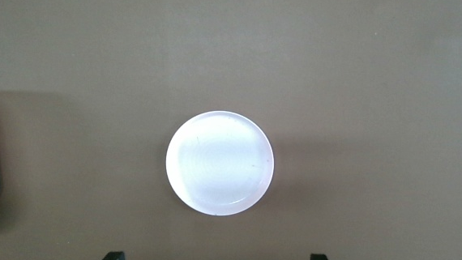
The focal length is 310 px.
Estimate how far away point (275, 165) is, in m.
0.559
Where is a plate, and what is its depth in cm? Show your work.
Position in the image: (219, 155)
Edges: (166, 163), (273, 163)
Size in pixels = 273 - 166 = 107 px
True size ~ 18.5 cm
Distance from the camera = focal length * true size / size in pixels = 310 * 18.5 / 107 = 53.6 cm
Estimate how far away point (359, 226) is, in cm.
58.0
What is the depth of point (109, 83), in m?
0.532
